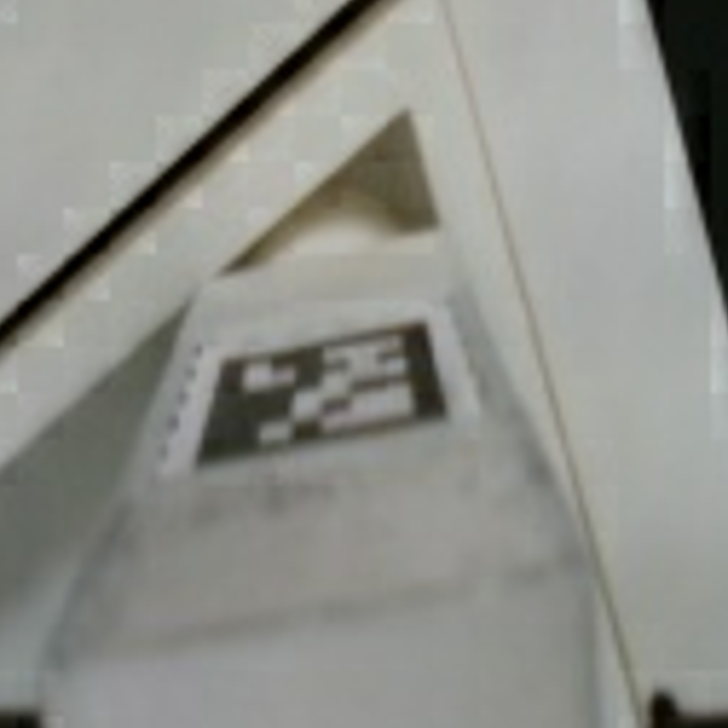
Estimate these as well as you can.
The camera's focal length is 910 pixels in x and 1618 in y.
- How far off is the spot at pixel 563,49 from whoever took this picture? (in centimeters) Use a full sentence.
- The estimated depth of the spot at pixel 563,49 from the camera is 11.0 centimetres.
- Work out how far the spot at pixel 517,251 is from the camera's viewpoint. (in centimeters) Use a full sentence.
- The spot at pixel 517,251 appears at a camera distance of 11.2 centimetres.
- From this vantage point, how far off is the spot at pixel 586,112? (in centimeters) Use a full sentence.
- In camera coordinates, the spot at pixel 586,112 has a depth of 11.1 centimetres.
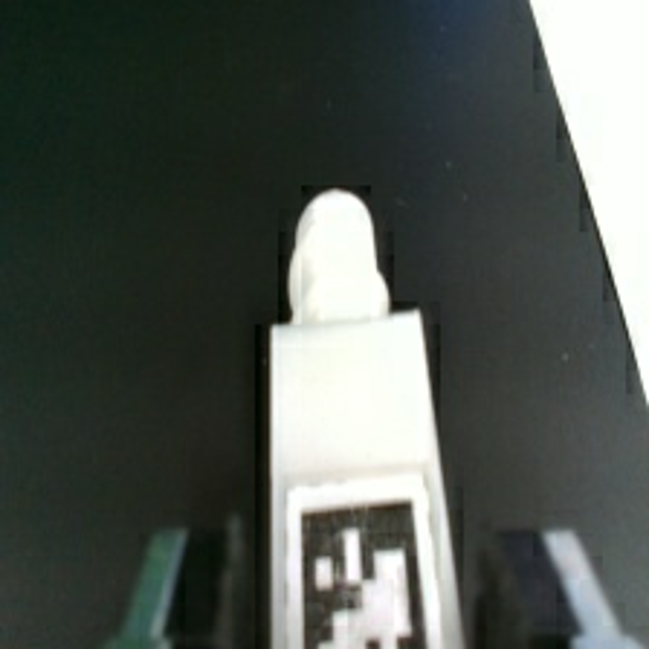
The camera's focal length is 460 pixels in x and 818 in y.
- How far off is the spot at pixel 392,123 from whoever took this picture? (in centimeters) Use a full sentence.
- The estimated depth of the spot at pixel 392,123 from the camera is 15.6 centimetres.
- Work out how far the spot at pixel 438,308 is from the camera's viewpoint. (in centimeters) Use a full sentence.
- The spot at pixel 438,308 appears at a camera distance of 13.1 centimetres.
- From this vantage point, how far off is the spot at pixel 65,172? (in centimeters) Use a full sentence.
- In camera coordinates, the spot at pixel 65,172 has a depth of 14.9 centimetres.
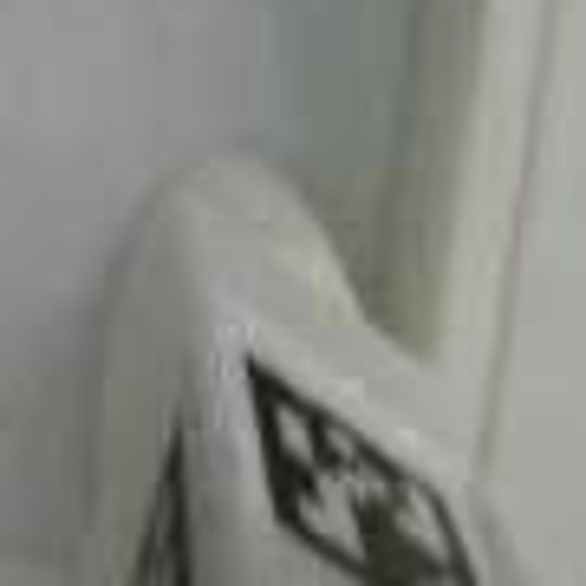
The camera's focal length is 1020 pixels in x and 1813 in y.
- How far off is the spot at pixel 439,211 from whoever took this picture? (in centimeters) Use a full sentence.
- The estimated depth of the spot at pixel 439,211 from the camera is 11.7 centimetres.
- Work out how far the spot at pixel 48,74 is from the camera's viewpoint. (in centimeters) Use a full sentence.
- The spot at pixel 48,74 appears at a camera distance of 13.0 centimetres.
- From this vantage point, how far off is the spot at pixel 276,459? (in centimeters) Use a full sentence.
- In camera coordinates, the spot at pixel 276,459 has a depth of 7.9 centimetres.
